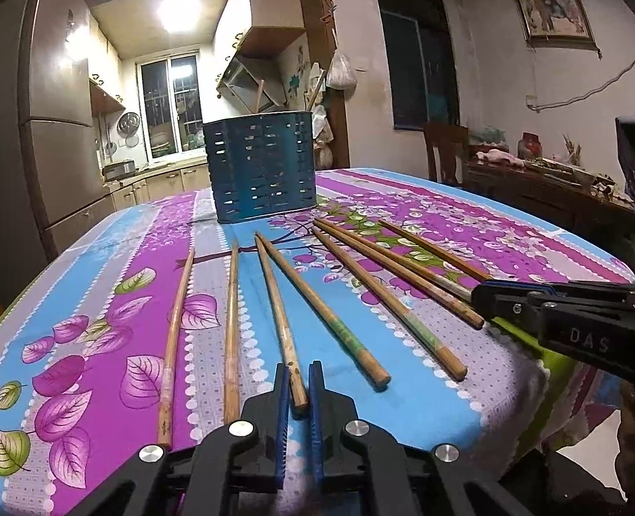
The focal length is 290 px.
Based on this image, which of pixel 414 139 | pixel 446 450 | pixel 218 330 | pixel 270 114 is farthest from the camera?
pixel 414 139

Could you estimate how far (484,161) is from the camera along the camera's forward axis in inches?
48.59

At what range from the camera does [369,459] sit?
5.7cm

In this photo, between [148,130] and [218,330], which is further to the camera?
[148,130]

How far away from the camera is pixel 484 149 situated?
1.799 meters

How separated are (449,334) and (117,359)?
7.82 inches

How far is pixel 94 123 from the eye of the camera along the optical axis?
225.6 centimetres

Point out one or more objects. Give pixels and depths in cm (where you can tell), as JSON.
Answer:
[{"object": "flowered tablecloth", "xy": [116, 265], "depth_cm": 28.6}, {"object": "refrigerator", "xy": [54, 150]}, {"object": "chair", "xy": [442, 150], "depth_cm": 188.5}, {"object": "dark blue perforated utensil holder", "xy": [261, 179], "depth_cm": 37.3}, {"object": "cluttered side table", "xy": [552, 179]}]

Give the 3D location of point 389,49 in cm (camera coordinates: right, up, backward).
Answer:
(50.0, 140.9, -157.3)

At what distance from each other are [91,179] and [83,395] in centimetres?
120.4

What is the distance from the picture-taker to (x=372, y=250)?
0.255 metres

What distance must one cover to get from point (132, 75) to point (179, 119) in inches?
35.07

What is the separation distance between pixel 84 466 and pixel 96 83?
8.320ft

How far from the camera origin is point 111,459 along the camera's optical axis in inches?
3.13

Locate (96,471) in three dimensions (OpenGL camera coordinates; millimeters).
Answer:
(-93, -87, -72)

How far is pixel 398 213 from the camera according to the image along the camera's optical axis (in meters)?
0.378

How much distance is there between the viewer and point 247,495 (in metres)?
0.074

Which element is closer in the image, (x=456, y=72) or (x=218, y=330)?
(x=218, y=330)
